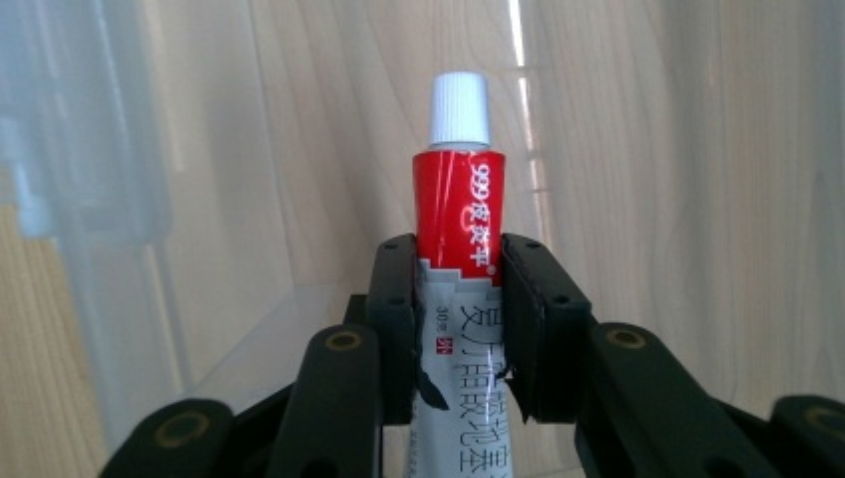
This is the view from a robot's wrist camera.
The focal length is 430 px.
Q: How much jaw opening does the white cap at (459, 92) require (mm)? Digits only.
A: 12
